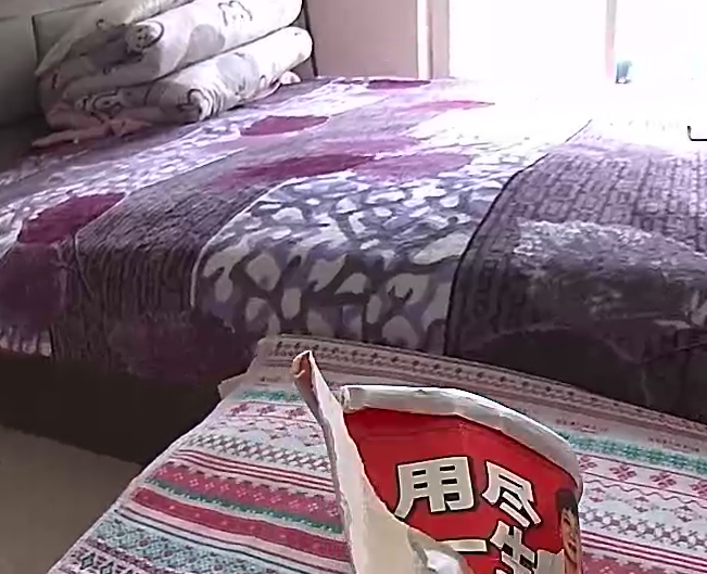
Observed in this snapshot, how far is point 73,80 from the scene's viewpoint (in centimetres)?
168.0

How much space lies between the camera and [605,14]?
231.1cm

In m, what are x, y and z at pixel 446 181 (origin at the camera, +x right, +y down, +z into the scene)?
(0.104, -0.124, 0.771)

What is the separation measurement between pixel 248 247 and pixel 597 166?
0.449 m

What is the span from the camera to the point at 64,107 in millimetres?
1741

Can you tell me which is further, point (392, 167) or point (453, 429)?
point (392, 167)

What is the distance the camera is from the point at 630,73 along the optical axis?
240.0 centimetres

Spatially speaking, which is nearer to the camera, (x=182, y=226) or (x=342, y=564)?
(x=342, y=564)

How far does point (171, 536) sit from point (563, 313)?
357 millimetres

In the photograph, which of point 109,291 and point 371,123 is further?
point 371,123

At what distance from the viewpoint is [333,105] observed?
159.2 cm

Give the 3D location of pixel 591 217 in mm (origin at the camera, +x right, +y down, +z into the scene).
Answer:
(233, -76, 642)

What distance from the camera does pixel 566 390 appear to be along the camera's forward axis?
0.516m

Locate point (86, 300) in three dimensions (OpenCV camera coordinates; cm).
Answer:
(-33.8, 0.1, 80.2)

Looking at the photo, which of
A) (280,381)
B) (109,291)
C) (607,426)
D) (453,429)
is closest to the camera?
(453,429)

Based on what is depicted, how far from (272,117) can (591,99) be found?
28.84 inches

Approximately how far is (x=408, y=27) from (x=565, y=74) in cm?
64.9

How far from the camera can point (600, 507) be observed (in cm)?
38.2

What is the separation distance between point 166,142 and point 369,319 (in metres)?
0.993

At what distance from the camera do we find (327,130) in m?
1.266

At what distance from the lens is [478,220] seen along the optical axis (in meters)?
0.648

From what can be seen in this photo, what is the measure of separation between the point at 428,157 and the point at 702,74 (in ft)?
6.046

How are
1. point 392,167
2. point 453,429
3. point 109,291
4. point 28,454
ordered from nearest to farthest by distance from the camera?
point 453,429, point 109,291, point 392,167, point 28,454
